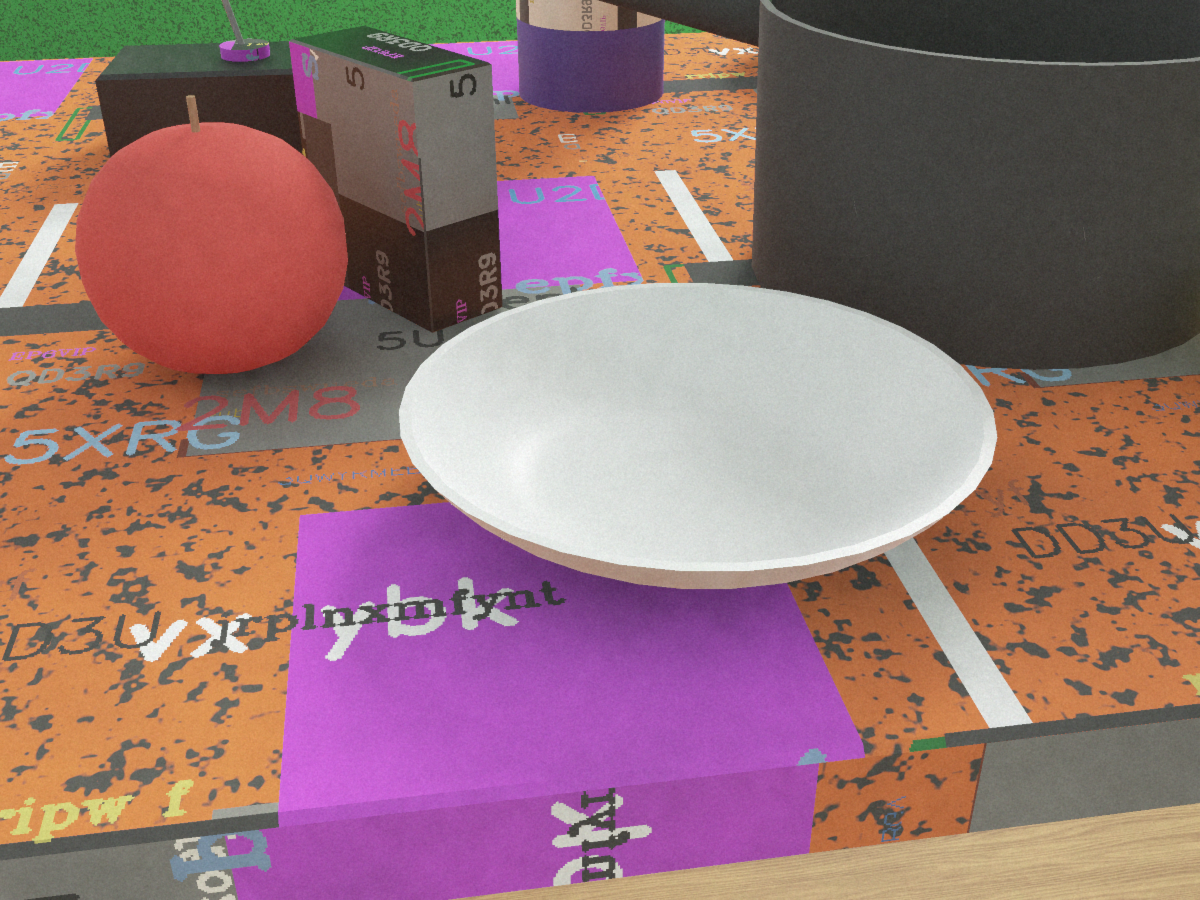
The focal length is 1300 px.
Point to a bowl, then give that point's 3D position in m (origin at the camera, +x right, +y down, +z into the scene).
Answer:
[697, 433], at (0.027, -0.005, 0.365)

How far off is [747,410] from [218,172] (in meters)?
0.165

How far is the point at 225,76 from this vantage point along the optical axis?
1.852ft

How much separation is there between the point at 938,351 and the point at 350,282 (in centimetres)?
21.1

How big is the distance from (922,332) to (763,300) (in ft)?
0.186

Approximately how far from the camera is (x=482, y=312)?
443mm

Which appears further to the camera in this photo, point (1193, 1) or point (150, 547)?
point (1193, 1)

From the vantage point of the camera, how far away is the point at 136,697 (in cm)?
27.7

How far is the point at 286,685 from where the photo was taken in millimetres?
280

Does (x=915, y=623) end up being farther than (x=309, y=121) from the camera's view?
No

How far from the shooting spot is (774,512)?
330mm

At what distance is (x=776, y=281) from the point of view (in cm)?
45.0

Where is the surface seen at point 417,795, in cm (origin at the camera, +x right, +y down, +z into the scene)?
(-3.5, 6.7, 25.2)

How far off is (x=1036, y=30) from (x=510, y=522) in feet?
1.074

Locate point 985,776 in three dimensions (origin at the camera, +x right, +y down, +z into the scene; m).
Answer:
(0.081, 0.068, 0.272)

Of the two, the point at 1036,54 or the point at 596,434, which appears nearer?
the point at 596,434

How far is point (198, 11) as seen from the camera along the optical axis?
341.3cm

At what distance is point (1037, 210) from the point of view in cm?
38.0
